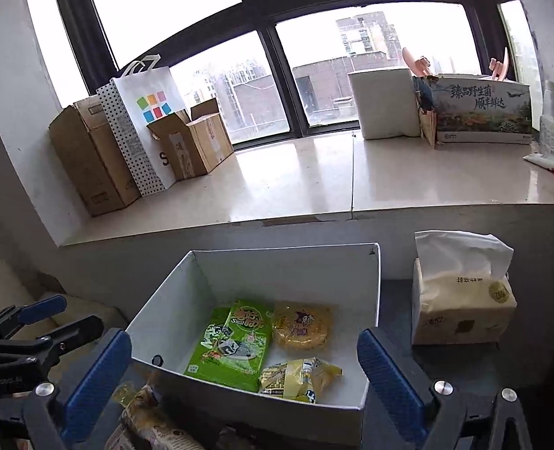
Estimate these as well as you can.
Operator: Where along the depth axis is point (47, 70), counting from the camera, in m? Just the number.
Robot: 0.636
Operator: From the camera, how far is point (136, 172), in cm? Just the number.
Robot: 77.4
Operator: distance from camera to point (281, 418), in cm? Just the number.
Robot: 20.5
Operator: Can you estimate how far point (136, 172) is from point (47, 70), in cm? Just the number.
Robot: 62.7
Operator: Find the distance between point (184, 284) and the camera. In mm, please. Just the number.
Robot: 400
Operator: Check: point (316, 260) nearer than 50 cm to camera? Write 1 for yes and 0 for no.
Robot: 1
